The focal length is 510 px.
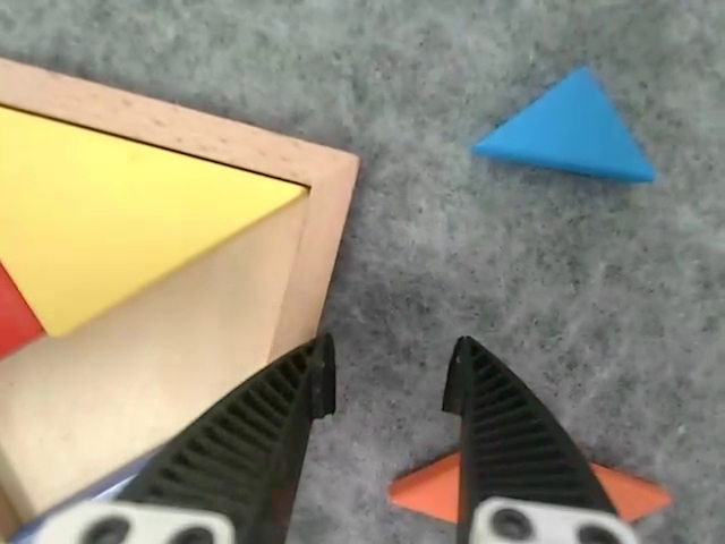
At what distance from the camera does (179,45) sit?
0.132 metres

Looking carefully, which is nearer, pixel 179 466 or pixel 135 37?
pixel 179 466

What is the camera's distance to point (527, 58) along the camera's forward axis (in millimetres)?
138

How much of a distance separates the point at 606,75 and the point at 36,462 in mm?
181

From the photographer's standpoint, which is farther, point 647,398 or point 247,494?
point 647,398

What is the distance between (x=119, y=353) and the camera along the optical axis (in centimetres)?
13.3

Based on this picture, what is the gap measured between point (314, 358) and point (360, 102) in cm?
6.8

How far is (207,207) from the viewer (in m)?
0.125

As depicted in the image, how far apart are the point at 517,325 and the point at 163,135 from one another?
0.103 metres

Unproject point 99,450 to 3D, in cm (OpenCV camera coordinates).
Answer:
(-6.6, 4.8, 13.3)

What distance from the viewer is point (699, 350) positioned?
0.474ft

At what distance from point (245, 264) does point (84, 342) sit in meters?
0.046

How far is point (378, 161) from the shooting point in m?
0.136

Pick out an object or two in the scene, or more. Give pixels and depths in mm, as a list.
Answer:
- orange triangle (425, 495): 135 mm
- light blue triangle (573, 130): 130 mm
- yellow triangle (113, 214): 125 mm

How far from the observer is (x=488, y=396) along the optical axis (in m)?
0.104

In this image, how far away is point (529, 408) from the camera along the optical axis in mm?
99

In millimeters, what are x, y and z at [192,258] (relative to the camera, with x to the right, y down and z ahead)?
(-41, -2, 128)

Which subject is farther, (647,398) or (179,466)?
(647,398)
